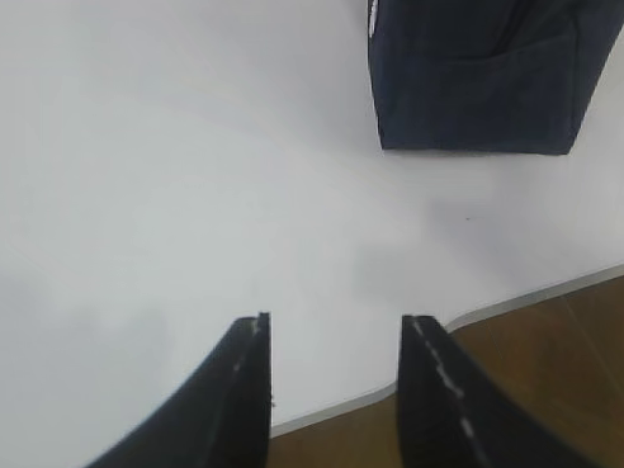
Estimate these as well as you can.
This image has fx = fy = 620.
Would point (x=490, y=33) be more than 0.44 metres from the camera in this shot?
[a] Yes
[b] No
b
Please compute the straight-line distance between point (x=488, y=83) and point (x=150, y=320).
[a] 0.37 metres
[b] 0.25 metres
b
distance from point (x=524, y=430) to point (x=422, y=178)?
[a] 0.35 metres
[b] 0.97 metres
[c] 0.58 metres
a
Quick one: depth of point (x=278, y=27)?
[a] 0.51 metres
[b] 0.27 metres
a
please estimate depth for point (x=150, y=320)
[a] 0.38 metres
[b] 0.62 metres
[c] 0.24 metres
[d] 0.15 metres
a
